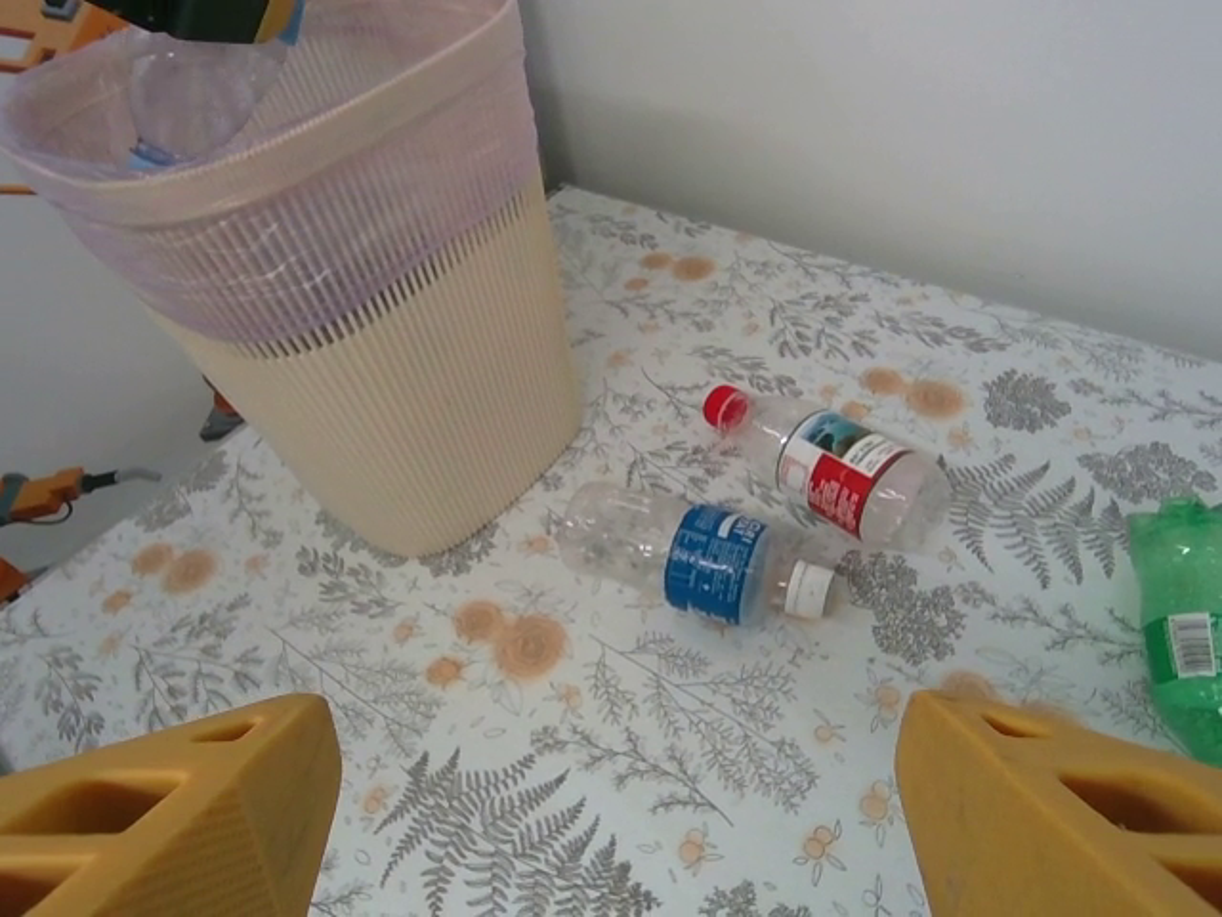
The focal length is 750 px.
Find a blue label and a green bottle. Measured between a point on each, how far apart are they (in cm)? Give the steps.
Blue label: pixel (715, 543), depth ≈ 42.4 cm
Green bottle: pixel (1177, 539), depth ≈ 38.7 cm
Difference across the image ≈ 23.5 cm
Depth difference = 42.4 − 38.7 = 3.7 cm
Distance = √(difference across the image² + depth difference²) = √(23.5² + 3.7²) = 23.8 cm
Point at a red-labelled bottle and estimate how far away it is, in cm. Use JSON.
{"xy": [863, 482], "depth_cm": 43.4}
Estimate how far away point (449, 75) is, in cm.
34.9
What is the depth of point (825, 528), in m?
0.494
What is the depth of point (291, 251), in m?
0.339
